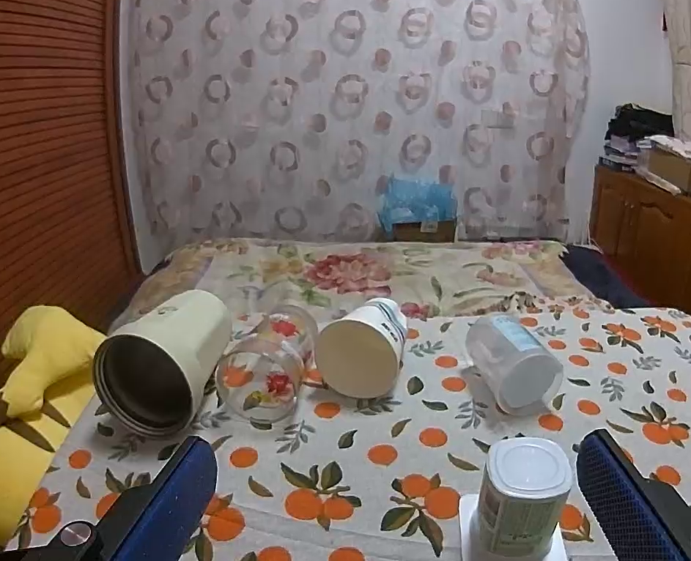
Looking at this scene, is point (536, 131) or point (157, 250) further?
point (157, 250)

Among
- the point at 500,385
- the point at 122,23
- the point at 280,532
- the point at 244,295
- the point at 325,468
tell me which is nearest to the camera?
the point at 280,532

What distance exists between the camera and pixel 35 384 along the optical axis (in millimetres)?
473

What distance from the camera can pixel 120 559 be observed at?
0.062 m

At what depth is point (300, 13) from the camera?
1.879 m

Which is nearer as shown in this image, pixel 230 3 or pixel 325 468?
pixel 325 468

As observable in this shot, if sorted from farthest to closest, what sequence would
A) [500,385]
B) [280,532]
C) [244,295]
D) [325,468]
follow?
[244,295]
[500,385]
[325,468]
[280,532]

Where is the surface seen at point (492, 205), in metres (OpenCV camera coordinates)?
(0.737, -0.388, 2.179)

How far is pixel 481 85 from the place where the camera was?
198.4 cm

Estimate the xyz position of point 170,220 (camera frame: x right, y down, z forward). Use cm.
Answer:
(-92.8, -32.1, 224.8)

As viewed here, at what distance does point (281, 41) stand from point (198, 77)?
440 millimetres

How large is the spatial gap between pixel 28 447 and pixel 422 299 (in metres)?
0.962

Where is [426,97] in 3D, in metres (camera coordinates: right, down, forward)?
(0.372, -0.892, 2.031)

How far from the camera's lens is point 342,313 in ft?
3.653

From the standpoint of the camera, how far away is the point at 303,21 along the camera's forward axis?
1.894 meters

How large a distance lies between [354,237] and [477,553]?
2.102 metres

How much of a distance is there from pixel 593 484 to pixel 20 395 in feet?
1.950

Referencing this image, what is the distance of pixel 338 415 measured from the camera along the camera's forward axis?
13.58 inches

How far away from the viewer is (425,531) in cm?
23.7

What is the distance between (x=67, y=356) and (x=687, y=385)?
0.738m

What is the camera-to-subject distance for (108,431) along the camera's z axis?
12.87 inches

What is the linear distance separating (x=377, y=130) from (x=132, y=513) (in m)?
2.175
